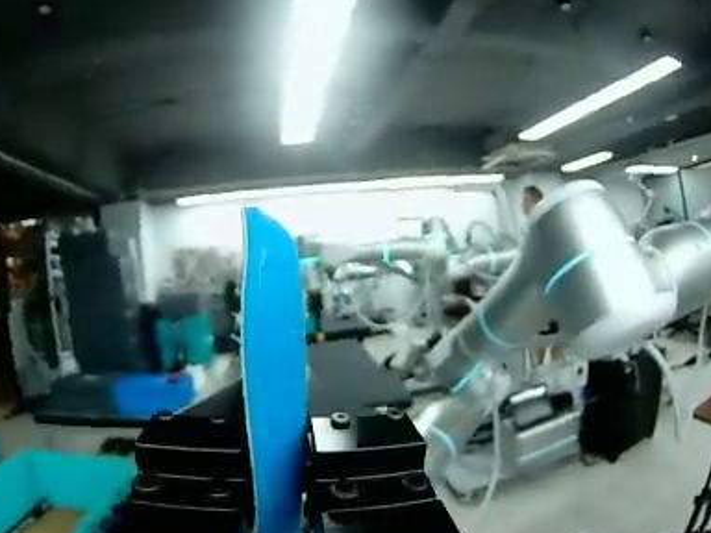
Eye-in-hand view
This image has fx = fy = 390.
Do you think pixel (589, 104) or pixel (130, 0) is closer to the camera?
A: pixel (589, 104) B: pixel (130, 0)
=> B
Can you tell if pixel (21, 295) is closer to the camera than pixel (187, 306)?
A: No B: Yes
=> A
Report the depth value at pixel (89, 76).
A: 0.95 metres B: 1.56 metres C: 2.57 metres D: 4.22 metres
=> C
